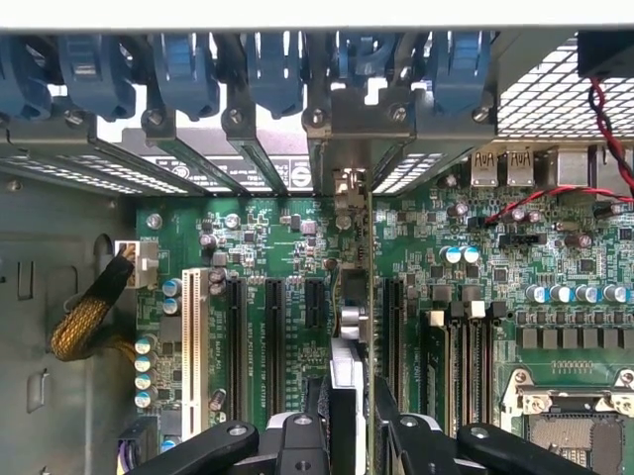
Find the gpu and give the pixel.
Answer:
(358, 303)

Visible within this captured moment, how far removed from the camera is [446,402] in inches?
7.80

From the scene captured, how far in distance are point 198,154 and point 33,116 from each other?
0.042m

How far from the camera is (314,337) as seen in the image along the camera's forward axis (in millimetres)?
207

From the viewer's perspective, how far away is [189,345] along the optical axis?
19.5cm

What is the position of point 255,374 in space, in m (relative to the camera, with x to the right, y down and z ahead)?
(-0.032, 0.070, 0.206)

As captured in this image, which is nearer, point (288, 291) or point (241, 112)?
point (241, 112)

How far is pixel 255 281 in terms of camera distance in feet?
0.680

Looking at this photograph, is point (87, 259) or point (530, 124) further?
point (87, 259)

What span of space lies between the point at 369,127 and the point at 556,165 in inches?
5.08

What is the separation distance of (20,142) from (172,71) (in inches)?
1.92

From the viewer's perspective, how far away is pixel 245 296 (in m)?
0.206

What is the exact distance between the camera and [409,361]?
206mm

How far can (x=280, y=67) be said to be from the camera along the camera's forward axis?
83 millimetres

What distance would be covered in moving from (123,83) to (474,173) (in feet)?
0.522

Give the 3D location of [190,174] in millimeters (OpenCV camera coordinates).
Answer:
(-51, -27, 157)

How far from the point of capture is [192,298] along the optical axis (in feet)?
0.636

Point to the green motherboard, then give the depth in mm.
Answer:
(267,232), 208 mm

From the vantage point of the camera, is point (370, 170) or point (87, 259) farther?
point (87, 259)
